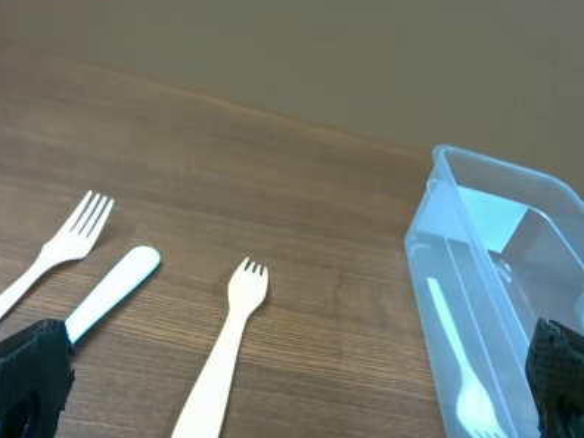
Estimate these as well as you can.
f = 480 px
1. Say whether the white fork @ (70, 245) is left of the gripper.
Yep.
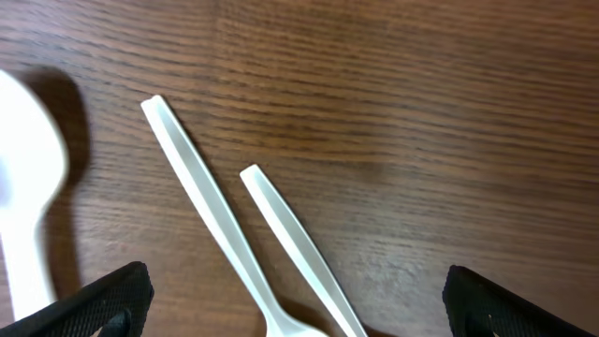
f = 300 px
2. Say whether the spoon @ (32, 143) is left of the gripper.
Yep.
